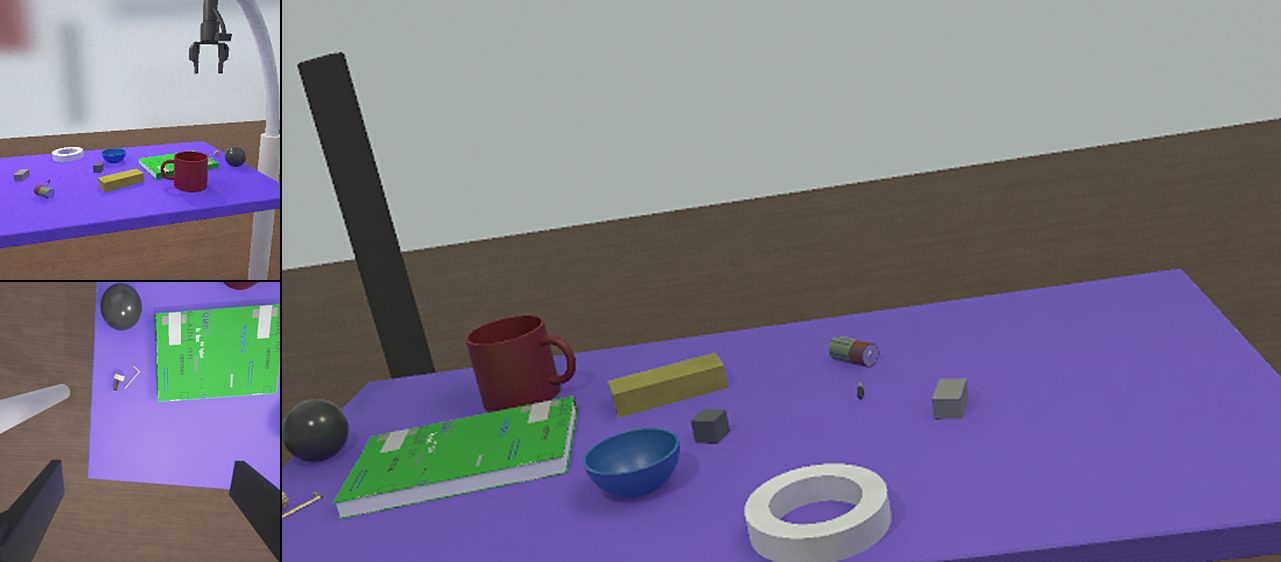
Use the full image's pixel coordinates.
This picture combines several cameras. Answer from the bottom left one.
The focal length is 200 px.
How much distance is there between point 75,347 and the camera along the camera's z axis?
3.669 feet

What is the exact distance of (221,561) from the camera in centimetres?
159.9

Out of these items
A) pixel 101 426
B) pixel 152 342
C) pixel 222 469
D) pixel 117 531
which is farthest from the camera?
pixel 117 531

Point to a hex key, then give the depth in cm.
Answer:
[133,377], 38.1 cm

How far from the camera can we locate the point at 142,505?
1421 millimetres

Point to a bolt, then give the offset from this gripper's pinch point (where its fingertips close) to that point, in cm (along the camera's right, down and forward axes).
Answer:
(117, 381), offset (-4.5, -10.4, 26.2)

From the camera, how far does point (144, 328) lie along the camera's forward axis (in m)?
0.362

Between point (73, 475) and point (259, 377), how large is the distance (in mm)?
1234

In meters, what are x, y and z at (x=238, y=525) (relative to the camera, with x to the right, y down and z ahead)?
(0.715, 0.749, 1.516)

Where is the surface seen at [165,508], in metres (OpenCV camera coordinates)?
(0.180, 0.608, 1.439)

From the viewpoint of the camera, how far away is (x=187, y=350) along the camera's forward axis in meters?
0.360

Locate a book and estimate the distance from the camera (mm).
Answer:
(219,352), 365 mm

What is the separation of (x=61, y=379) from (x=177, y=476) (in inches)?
38.07

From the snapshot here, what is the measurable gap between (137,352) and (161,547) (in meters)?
1.578

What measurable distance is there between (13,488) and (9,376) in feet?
2.435

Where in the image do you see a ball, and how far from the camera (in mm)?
[121, 306], 291 mm

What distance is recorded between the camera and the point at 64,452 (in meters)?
1.279

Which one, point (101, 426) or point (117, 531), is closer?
point (101, 426)

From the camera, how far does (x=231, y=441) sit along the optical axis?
1.418 feet

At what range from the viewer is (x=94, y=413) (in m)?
0.397

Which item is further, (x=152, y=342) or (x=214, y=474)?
(x=214, y=474)
